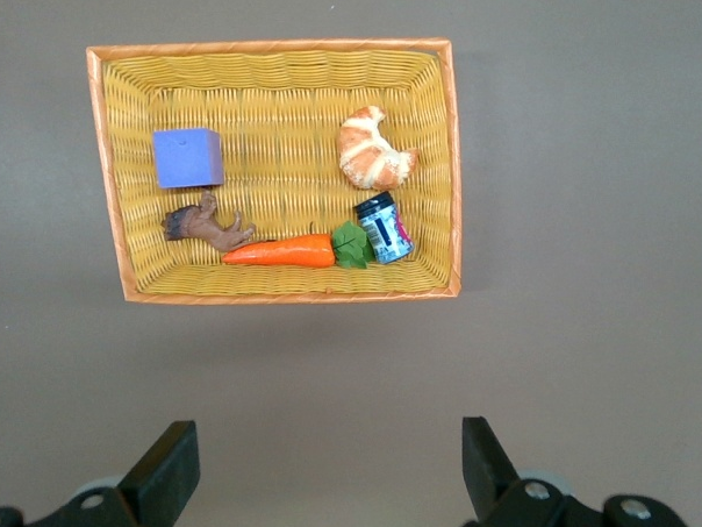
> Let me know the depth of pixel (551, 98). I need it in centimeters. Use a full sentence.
The camera is separated from pixel (551, 98) by 53.7 centimeters.
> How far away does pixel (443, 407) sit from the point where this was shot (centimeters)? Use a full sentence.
From the lens, pixel (443, 407) is about 60.1 centimeters away.
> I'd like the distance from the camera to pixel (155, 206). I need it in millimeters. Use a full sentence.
Pixel (155, 206) is at a depth of 555 millimeters.
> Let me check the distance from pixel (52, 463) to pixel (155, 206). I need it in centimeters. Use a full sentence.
Measured in 3D, the distance from pixel (52, 463) to pixel (155, 206) is 39.2 centimeters.
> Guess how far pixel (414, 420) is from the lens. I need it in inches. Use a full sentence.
From the lens, pixel (414, 420) is about 23.8 inches away.
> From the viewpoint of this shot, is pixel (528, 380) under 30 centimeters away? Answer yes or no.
No
